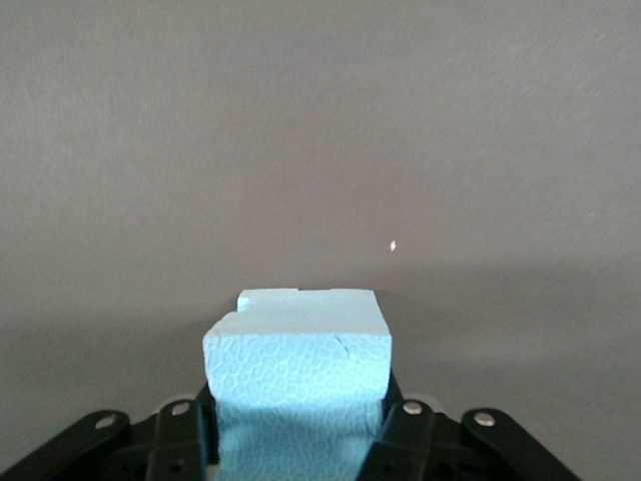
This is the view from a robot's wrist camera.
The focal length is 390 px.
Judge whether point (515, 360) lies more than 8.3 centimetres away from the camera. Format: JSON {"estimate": true}
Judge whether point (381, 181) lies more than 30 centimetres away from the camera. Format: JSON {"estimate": false}
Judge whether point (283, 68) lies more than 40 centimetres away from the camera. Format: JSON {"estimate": false}
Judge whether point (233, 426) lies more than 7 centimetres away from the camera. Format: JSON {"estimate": true}
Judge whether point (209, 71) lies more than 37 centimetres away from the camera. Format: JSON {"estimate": false}
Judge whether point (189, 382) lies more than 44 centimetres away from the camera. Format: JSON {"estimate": false}
